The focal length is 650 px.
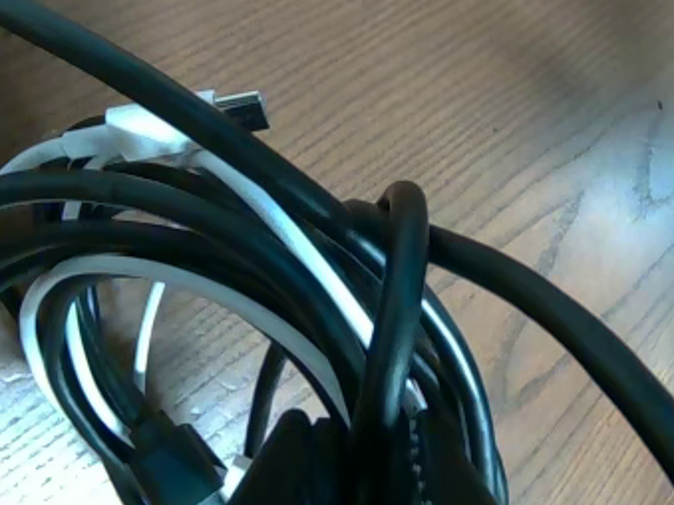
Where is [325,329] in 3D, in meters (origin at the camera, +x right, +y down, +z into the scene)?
(-0.002, 0.011, 0.098)

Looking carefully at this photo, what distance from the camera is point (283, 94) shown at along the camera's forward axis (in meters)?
0.208

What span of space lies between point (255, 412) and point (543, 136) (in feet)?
0.574

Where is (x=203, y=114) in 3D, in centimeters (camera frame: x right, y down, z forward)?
(-1.9, -2.0, 9.1)

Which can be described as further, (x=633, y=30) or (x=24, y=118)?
(x=633, y=30)

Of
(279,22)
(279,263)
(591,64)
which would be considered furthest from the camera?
(591,64)

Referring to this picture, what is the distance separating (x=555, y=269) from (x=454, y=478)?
0.232 m

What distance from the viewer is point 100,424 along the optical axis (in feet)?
0.518

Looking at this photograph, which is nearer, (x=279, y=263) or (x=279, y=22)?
(x=279, y=263)

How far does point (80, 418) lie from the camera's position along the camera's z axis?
0.513 feet

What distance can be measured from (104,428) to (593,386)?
0.755 ft

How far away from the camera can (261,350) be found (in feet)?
0.676

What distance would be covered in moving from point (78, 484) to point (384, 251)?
0.128 meters

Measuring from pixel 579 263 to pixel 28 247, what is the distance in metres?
0.245

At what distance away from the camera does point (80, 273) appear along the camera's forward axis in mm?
123

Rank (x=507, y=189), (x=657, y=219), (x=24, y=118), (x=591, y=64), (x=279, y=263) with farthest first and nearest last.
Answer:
(x=657, y=219) > (x=591, y=64) > (x=507, y=189) > (x=24, y=118) > (x=279, y=263)

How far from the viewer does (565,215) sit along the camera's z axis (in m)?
0.290

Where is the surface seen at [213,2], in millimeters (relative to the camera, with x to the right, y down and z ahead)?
(-37, -76, 194)

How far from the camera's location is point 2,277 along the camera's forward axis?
12.3cm

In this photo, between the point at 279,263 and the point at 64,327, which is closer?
the point at 279,263

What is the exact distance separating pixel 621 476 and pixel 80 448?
0.852 feet

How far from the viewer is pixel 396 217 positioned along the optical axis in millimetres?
91

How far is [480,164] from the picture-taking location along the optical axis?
0.849ft
